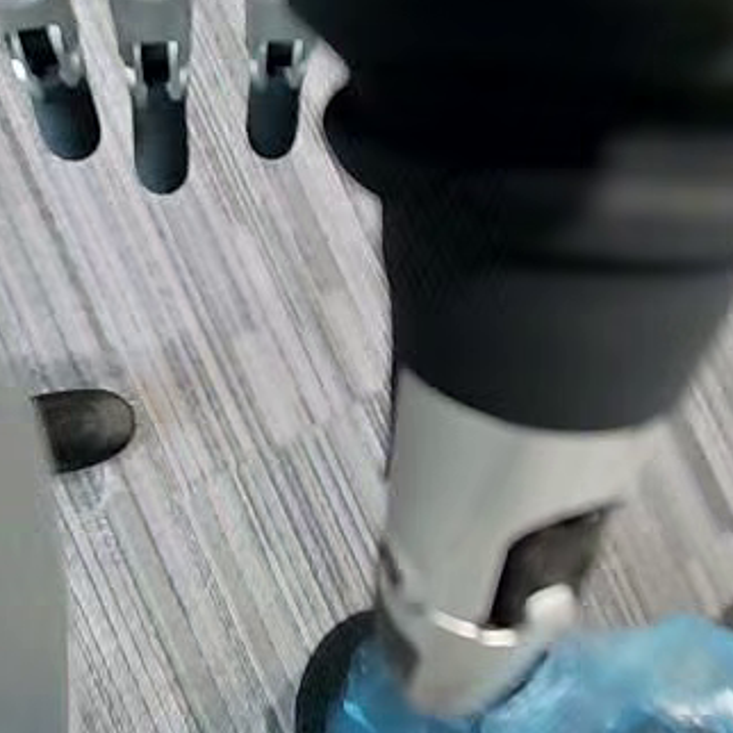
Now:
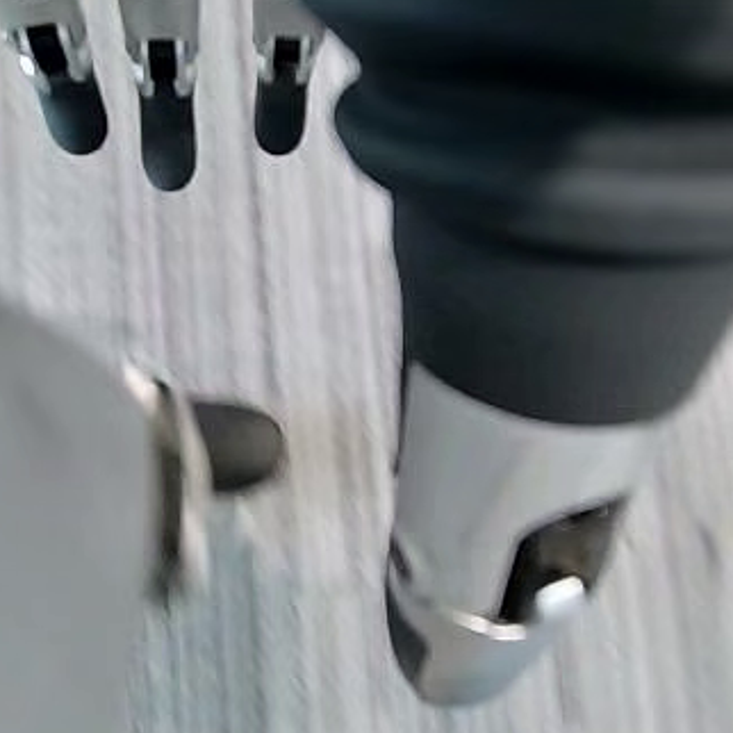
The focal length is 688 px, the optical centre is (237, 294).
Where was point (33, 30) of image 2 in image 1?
on the gripper
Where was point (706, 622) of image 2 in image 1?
hidden
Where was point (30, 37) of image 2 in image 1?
on the gripper
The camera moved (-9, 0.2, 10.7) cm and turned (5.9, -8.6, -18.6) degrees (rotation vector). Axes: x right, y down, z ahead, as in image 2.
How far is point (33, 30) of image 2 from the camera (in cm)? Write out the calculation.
In image 1: it moves with the camera, so can't triangulate
Depth ≈ 13.5 cm
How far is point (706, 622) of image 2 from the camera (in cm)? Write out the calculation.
In image 1: hidden, so can't triangulate
Depth ≈ 54.7 cm
